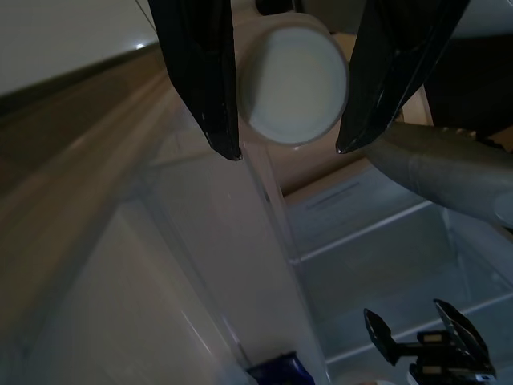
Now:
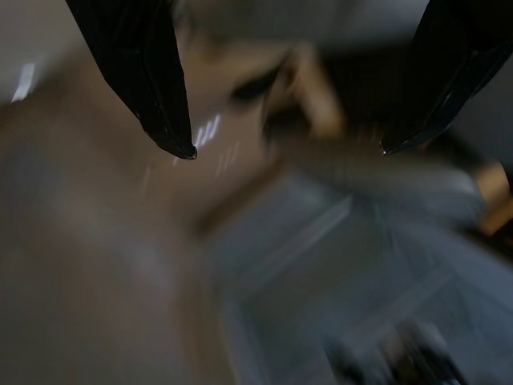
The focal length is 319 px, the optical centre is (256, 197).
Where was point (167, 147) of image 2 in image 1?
on the gripper
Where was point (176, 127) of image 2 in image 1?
on the gripper
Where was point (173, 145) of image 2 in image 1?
on the gripper
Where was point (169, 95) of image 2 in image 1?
on the gripper
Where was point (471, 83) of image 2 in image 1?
on the gripper
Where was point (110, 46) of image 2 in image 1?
on the gripper
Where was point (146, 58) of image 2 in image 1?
on the gripper
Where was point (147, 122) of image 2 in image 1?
on the gripper
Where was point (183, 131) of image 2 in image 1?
on the gripper
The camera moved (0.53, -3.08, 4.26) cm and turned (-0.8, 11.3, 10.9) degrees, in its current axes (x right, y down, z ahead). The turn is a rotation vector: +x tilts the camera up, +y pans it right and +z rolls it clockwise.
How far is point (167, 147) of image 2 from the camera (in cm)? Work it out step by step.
In image 1: it moves with the camera, so can't triangulate
Depth ≈ 9.8 cm
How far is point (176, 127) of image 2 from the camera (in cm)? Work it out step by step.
In image 1: it moves with the camera, so can't triangulate
Depth ≈ 9.2 cm
